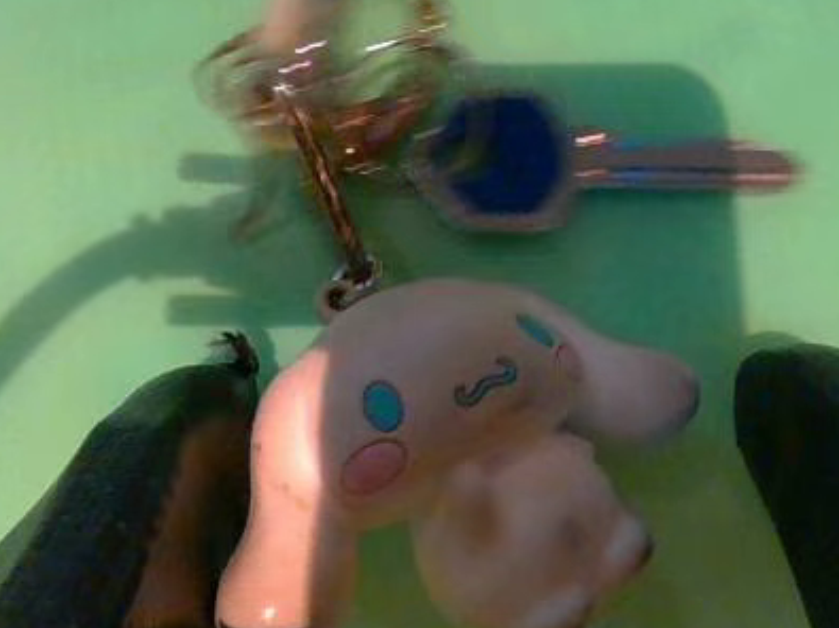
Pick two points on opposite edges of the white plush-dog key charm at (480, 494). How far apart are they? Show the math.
Real size ~ 4.0 cm
Endpoints: (254, 446), (645, 529)
Size in pixels = sqrt((645 - 254)**2 + (529 - 446)**2) = 400 px
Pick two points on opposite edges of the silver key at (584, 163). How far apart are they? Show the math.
Real size ~ 5.0 cm
Endpoints: (408, 163), (795, 163)
Size in pixels = 795 - 408 = 387 px
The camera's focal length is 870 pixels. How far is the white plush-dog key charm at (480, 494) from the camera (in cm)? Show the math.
Distance from the camera = focal length * real size / size in pixels = 870 * 4.0 / 400 = 8.7 cm
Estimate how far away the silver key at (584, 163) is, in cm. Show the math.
Distance from the camera = focal length * real size / size in pixels = 870 * 5.0 / 387 = 11.2 cm
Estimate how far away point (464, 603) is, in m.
0.082
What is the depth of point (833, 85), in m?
0.113
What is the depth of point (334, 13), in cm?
11.5
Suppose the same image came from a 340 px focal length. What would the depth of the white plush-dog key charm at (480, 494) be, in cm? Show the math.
Distance from the camera = focal length * real size / size in pixels = 340 * 4.0 / 400 = 3.4 cm
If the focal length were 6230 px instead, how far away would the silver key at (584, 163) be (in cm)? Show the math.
Distance from the camera = focal length * real size / size in pixels = 6230 * 5.0 / 387 = 80.5 cm
